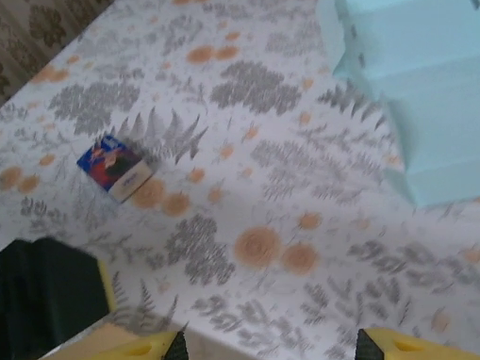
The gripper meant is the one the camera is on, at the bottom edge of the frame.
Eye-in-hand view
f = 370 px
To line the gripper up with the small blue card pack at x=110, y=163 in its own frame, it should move 17.0 centimeters left and 5.5 centimeters down.
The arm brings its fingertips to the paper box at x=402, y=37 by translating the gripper 16.3 centimeters right, 7.0 centimeters up and 41.0 centimeters forward.
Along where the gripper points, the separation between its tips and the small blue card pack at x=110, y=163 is 31.4 centimeters.
